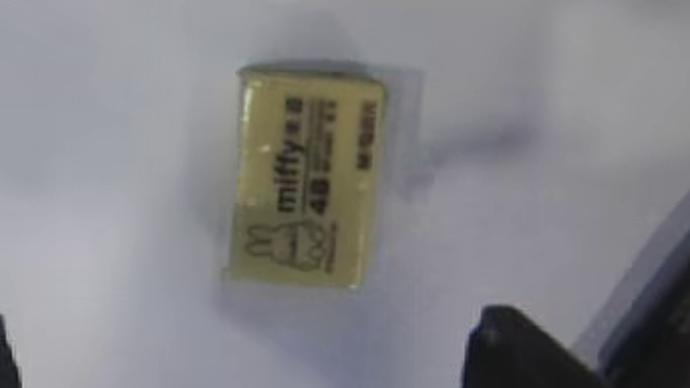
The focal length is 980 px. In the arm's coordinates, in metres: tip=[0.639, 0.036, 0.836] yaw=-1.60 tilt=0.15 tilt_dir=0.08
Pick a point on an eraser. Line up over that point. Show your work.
Eraser: pixel (302, 173)
Where the gripper would land: (234, 247)
Offset right in the picture ≈ 0.010 m
Offset up in the picture ≈ 0.011 m
Picture right, in the arm's axes = (cos(yaw), sin(yaw)) = (cos(-1.60), sin(-1.60)) = (-0.029, -1.000)
Picture up, in the arm's axes = (-sin(yaw), cos(yaw)) = (1.000, -0.029)
Move = offset right * picture right + offset up * picture up = 0.010 * (-0.029, -1.000) + 0.011 * (1.000, -0.029) = (0.011, -0.010) m
Goal = tip + move = (0.639, 0.036) + (0.011, -0.010) = (0.650, 0.026) m
Distance to move = sqrt(0.011^2 + (-0.010)^2) = 0.015 m
Already lined up (within 0.02 m)? 0.015 < 0.02, so yes
